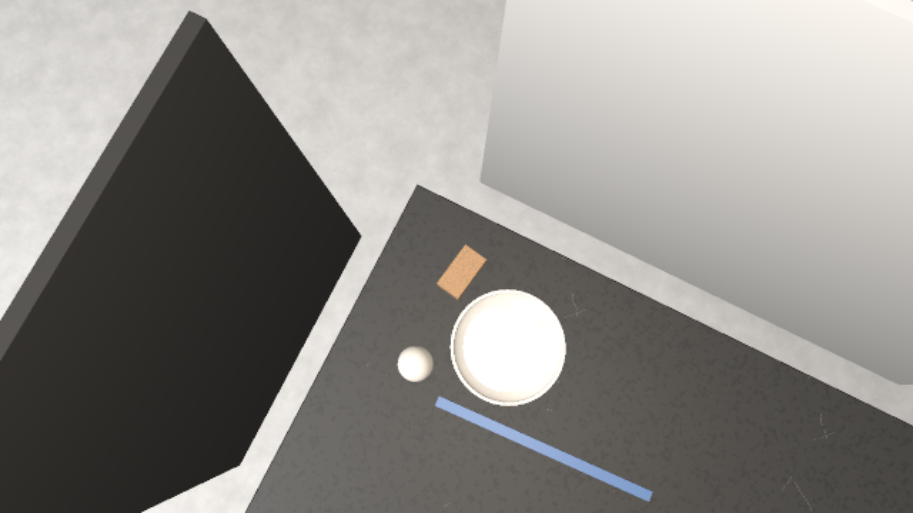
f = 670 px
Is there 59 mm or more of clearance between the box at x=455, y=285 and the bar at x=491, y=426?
yes
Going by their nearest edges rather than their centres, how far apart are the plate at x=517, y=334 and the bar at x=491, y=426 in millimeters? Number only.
18
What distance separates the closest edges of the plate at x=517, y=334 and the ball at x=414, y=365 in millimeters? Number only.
23
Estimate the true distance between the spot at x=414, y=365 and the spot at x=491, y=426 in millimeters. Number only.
122
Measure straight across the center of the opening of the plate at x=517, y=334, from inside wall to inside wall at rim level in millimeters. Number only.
133
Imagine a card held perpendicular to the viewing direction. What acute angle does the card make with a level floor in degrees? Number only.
9
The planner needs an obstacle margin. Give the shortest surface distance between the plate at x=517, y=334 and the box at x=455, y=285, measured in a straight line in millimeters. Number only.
13
